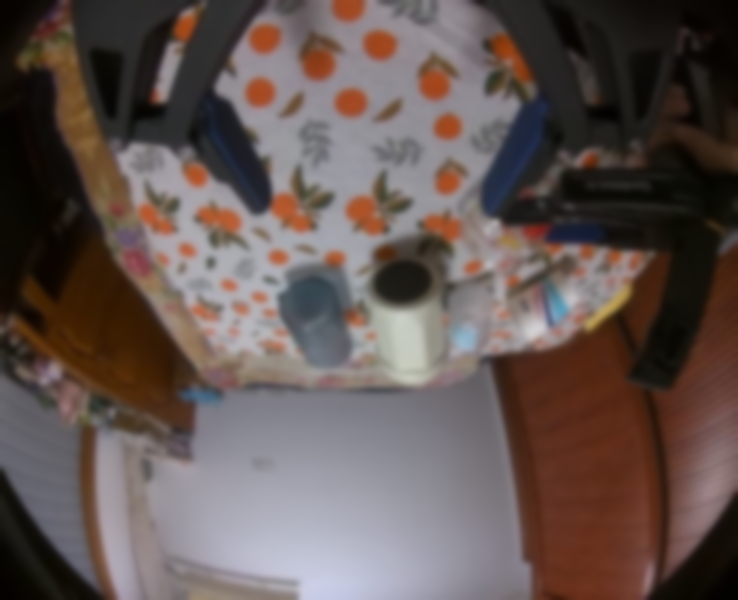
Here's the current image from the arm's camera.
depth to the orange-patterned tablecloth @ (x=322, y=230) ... 0.243 metres
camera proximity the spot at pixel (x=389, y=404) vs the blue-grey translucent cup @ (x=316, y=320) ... The blue-grey translucent cup @ (x=316, y=320)
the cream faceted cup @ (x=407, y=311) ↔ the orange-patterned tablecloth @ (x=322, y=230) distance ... 0.103 metres
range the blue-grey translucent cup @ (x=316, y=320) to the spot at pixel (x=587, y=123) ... 0.253 metres
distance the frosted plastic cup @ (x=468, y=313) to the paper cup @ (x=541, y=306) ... 0.094 metres
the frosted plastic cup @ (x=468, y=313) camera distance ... 0.301 metres
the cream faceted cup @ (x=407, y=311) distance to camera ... 0.238 metres
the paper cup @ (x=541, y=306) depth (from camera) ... 0.296 metres
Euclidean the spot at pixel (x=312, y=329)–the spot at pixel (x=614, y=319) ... 0.935 metres
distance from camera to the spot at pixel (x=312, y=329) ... 0.269 metres
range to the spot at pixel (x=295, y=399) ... 2.057 metres
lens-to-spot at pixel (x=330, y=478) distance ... 1.728 metres
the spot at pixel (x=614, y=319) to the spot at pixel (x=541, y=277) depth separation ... 0.359 metres
